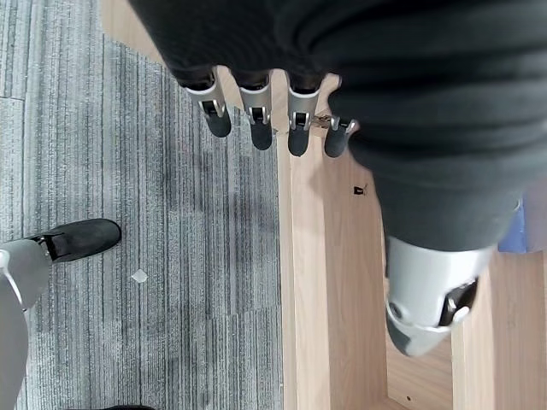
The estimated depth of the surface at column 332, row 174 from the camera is 74.7 centimetres.
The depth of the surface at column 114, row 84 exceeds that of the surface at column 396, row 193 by 48.1 centimetres.
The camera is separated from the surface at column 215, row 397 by 63.4 centimetres.
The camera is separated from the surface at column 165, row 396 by 57.7 centimetres.
